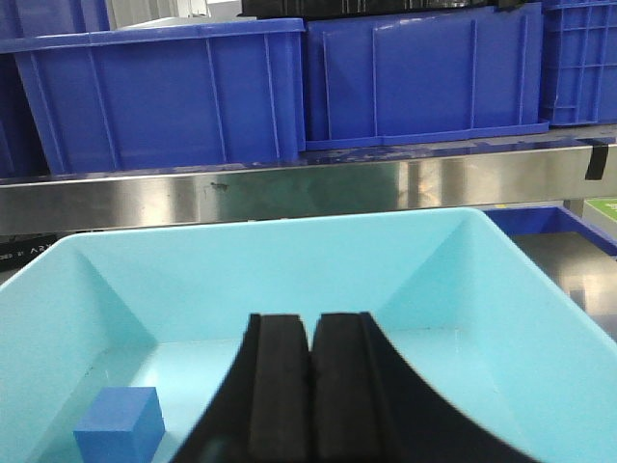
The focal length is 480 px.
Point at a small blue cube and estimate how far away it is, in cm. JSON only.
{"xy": [120, 424], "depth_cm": 25.8}
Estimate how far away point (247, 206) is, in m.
0.54
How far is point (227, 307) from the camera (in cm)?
37.7
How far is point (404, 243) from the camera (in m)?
0.36
